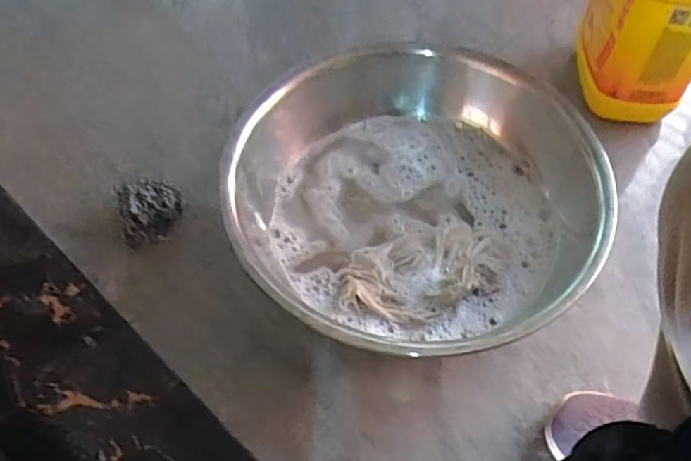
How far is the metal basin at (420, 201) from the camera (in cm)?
61.0
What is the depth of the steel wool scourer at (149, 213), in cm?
61.7
